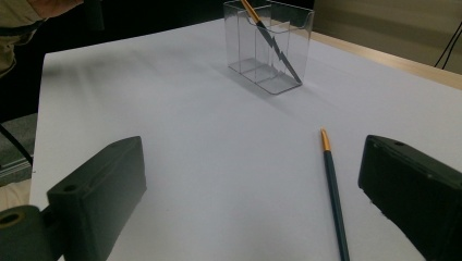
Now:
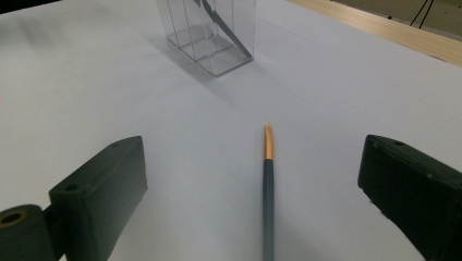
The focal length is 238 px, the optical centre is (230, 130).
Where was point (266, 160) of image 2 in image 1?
[326, 151]
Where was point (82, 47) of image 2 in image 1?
[160, 70]
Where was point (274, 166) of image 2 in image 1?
[332, 158]
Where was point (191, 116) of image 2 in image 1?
[257, 121]
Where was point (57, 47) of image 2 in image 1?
[140, 69]
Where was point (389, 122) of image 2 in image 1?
[421, 132]
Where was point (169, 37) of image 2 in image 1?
[231, 65]
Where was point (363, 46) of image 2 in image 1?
[393, 78]
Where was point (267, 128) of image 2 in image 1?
[322, 130]
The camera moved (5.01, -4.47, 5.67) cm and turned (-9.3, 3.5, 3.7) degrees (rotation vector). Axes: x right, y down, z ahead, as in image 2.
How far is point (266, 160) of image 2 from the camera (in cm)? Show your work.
Same point in image 1: (326, 151)
Lens distortion: small
Without the rotation = (326, 151) rotated by (9.3, -3.5, -3.7) degrees = (309, 107)
Shift in y = 107 - 160 = -53 px
Pixels from centre = 107 - 130 = -23 px
Depth = (focal length * move down - pixels from centre * move ahead) / shift = (238 * (-4.47) - (-23) * 5.67) / (-53) = (-1063.86 - (-130.41)) / (-53) = -933.45 / (-53) = 17.6 cm
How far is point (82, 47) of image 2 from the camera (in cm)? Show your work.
Same point in image 1: (160, 70)
Lens distortion: small
Without the rotation = (160, 70) rotated by (9.3, -3.5, -3.7) degrees = (134, 31)
Shift in x = 134 - 82 = 52 px
Pixels from centre = 134 - 230 = -96 px
Depth = (focal length * move right - pixels from centre * move ahead) / shift = (238 * 5.01 - (-96) * 5.67) / 52 = (1192.38 - (-544.32)) / 52 = 1736.7 / 52 = 33.4 cm
